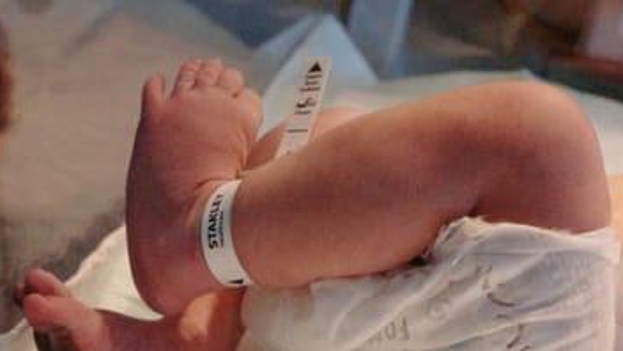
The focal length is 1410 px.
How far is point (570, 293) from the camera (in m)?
0.40
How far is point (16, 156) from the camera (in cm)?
52.1
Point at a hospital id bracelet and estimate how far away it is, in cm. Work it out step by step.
Pixel: (222, 238)
Edges: (218, 188), (227, 286)
Apparent size = √((227 − 218)² + (286 − 188)²) = 98 px
Actual size ≈ 2.9 cm
Depth = focal length × actual size ÷ apparent size = 1410 × 2.9 ÷ 98 = 41.7 cm
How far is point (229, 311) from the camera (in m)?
0.49
